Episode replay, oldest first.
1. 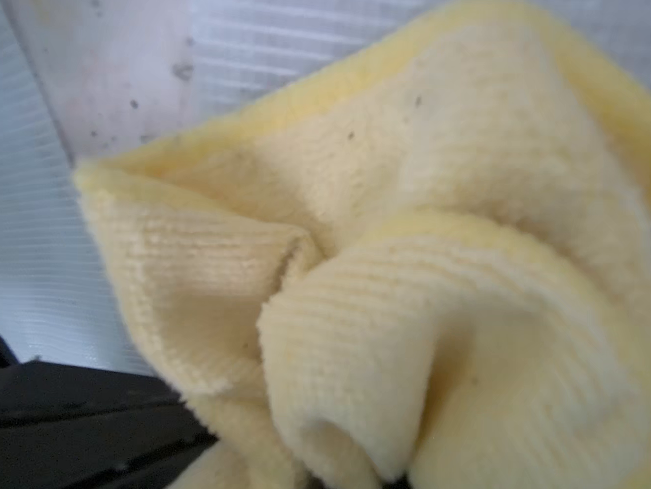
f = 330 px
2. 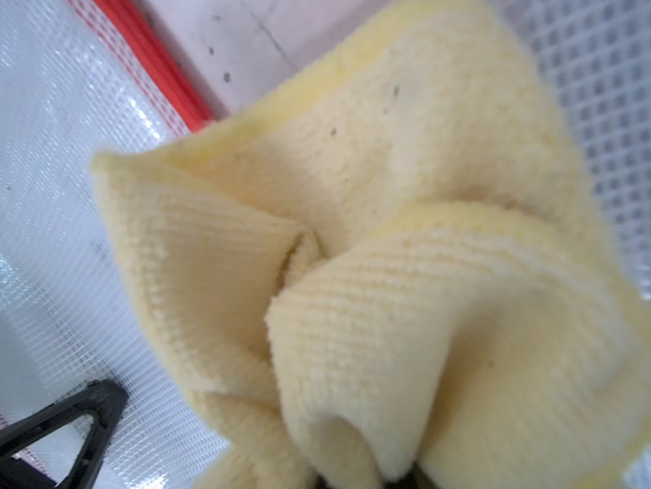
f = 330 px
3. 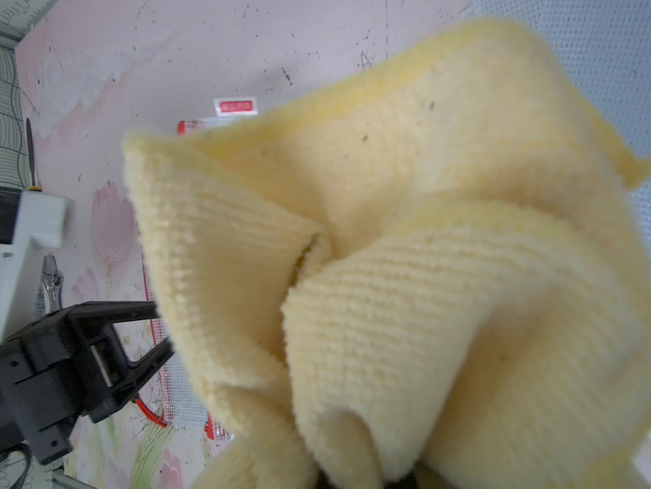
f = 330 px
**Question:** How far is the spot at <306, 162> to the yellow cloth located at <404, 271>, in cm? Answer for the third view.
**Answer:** 3.4

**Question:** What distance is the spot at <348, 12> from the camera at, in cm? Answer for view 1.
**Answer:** 6.6

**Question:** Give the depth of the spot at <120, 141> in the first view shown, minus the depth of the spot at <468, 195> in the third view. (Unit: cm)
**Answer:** 4.9

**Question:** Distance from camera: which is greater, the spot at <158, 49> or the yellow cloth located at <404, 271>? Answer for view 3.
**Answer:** spot at <158, 49>

